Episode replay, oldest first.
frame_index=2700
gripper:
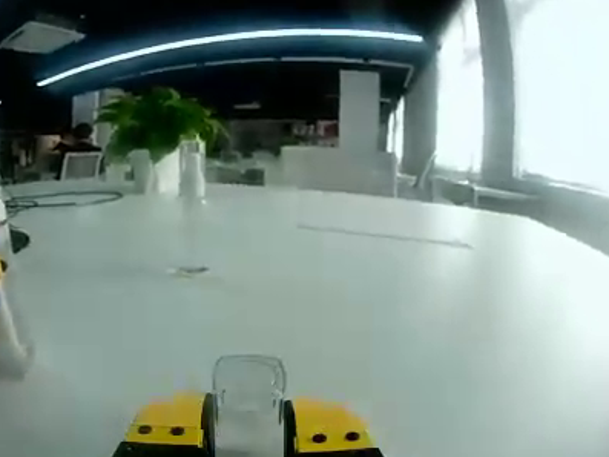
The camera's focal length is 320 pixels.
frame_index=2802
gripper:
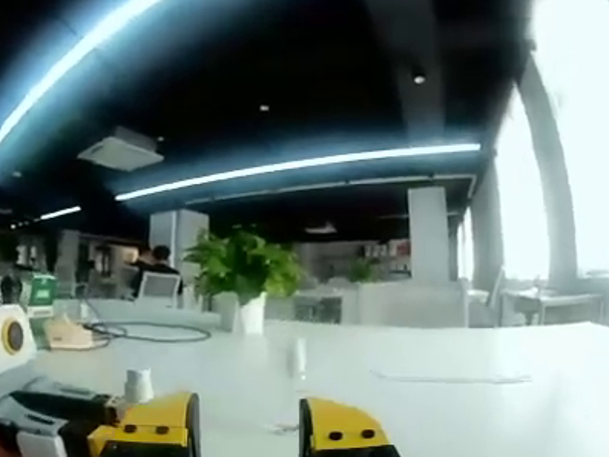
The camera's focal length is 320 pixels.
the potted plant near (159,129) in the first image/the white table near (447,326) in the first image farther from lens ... the potted plant
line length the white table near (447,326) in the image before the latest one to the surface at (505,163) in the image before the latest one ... 221 centimetres
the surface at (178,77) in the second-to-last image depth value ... 420 centimetres
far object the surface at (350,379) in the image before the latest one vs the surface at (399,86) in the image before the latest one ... the surface at (399,86) in the image before the latest one
